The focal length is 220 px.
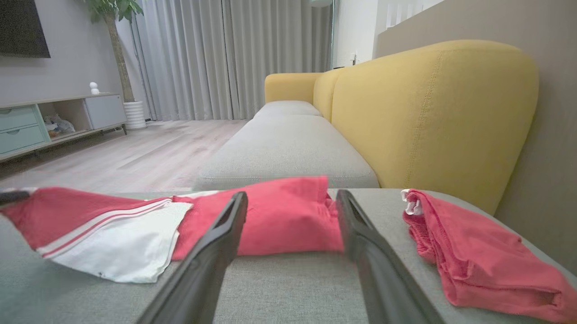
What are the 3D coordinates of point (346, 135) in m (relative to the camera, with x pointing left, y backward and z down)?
(-0.286, -1.097, -0.222)

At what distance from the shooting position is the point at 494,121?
1.624 ft

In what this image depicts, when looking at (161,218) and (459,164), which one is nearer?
(161,218)

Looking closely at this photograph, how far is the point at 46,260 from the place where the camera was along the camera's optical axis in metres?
0.263

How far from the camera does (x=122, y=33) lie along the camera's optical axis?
9.847 ft

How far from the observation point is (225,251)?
0.081 meters

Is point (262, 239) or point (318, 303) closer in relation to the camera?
point (318, 303)

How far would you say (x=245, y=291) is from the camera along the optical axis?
8.87 inches

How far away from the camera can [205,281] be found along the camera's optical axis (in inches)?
2.62

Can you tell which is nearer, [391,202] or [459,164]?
[391,202]

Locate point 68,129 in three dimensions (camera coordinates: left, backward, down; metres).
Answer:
(2.163, -2.095, -0.493)

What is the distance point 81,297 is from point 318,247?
0.840ft

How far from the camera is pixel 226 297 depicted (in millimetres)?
219

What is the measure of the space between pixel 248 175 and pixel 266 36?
327.3 cm

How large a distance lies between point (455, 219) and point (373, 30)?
1.787 meters

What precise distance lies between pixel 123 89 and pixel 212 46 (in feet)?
4.472

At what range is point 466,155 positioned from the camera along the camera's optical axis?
0.529 meters
